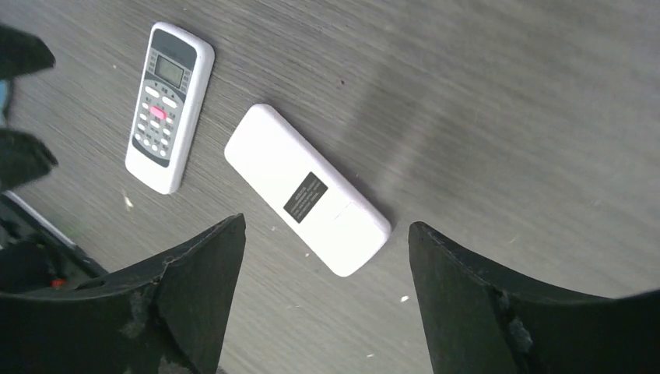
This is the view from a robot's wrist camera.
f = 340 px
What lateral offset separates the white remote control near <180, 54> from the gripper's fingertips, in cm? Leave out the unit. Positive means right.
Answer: -11.0
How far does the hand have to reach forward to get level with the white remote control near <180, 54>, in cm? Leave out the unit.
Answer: 15.2
